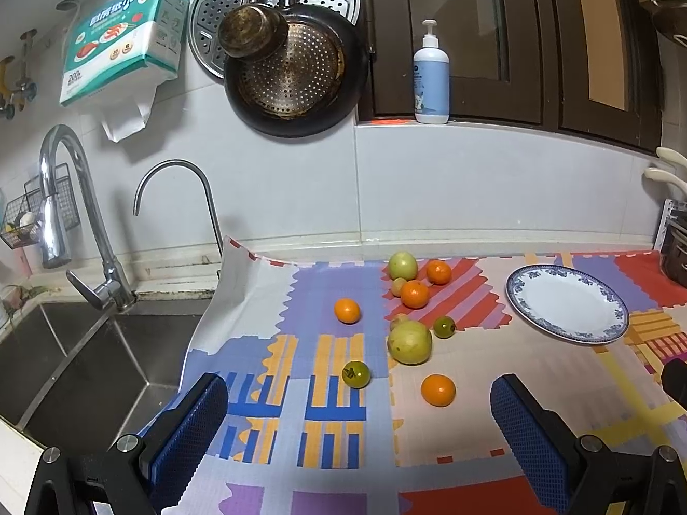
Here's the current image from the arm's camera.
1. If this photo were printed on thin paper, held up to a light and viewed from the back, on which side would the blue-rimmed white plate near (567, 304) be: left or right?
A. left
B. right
A. left
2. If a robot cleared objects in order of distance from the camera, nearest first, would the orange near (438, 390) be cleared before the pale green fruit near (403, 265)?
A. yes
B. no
A. yes
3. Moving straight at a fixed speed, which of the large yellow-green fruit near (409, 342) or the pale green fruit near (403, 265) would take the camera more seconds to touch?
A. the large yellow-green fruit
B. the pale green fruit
B. the pale green fruit
